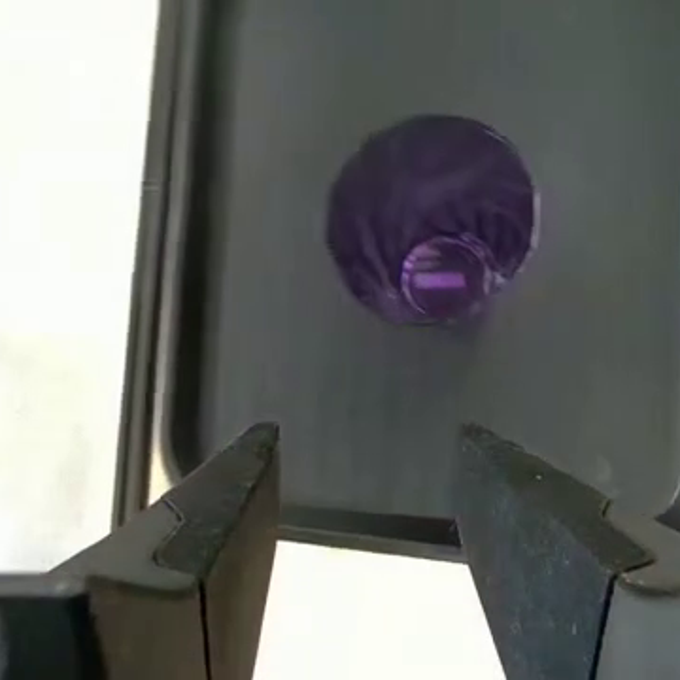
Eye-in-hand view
[request] Give the depth of the tray at (590, 369) relative to the camera. Give it in mm.
[reply] 380
[request] Align with the tray at (590, 369): left or right?
[reply] right
